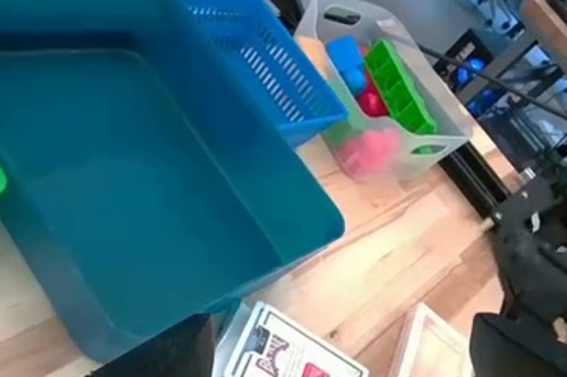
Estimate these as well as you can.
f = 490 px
Tell me the distance from the camera to the large blue bin @ 166,205. [cm] Roughly is fine. Tell me briefly.
Answer:
Looks like 36 centimeters.
How far must the arm move sideways so the gripper is aligned with the large blue bin @ 166,205, in cm? Roughly is fine. Tell me briefly.
Answer:
11 centimeters to the left or so.
